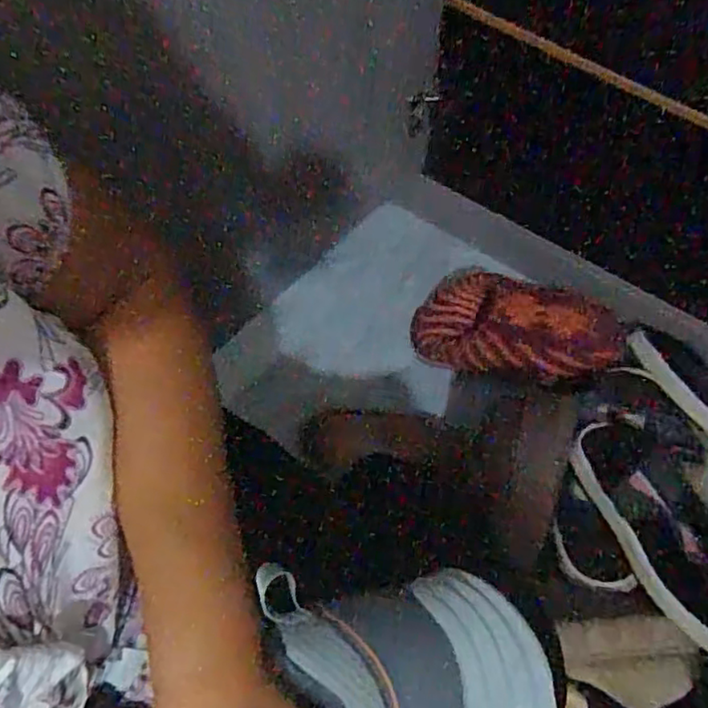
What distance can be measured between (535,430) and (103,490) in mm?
493

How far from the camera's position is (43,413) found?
0.809 feet

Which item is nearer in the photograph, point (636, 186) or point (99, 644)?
point (99, 644)

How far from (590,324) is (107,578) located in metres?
0.58

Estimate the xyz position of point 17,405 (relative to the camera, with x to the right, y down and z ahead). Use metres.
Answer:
(-0.124, 0.019, 0.236)

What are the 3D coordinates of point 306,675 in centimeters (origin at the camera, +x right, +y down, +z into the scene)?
(-1.9, 12.5, 25.1)

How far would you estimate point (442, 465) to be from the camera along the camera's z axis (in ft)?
2.25

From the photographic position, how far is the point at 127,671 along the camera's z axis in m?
0.35

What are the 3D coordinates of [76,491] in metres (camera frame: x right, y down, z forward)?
(-0.114, 0.056, 0.263)

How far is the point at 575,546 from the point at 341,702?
40.8 centimetres

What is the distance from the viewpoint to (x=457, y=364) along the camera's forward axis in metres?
0.74

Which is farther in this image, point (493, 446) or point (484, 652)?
point (493, 446)

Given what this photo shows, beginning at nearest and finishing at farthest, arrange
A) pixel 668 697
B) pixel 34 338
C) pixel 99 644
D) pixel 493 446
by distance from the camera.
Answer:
pixel 34 338 → pixel 99 644 → pixel 668 697 → pixel 493 446

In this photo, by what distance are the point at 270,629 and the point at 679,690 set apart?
0.43 m

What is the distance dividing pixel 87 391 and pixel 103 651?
0.435ft

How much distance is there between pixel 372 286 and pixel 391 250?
6.2cm

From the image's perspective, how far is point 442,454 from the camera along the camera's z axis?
0.70 meters

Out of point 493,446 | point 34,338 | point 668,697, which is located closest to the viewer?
point 34,338

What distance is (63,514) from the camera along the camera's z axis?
0.26 metres

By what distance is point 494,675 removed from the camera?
0.878 ft

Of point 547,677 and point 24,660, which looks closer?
point 24,660

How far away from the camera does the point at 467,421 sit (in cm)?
69.3

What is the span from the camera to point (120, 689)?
1.137ft
